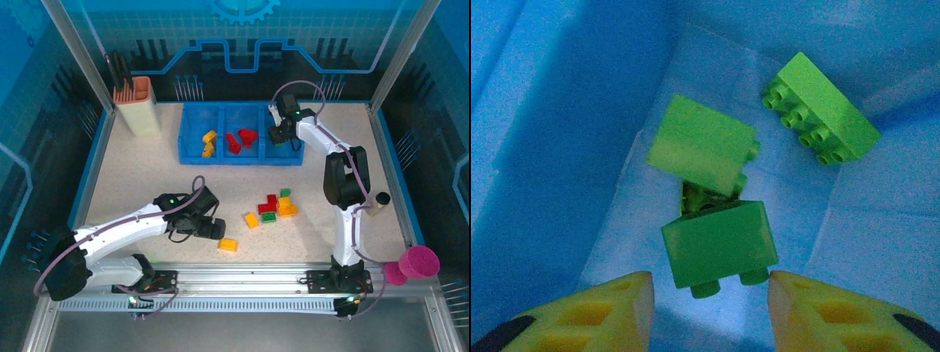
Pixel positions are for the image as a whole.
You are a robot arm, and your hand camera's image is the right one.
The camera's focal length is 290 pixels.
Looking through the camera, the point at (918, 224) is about 12 cm away.
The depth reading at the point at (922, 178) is 12 cm.
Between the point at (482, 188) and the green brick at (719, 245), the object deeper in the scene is the green brick at (719, 245).
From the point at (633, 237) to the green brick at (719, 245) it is 9 cm.
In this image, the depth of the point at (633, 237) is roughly 17 cm.
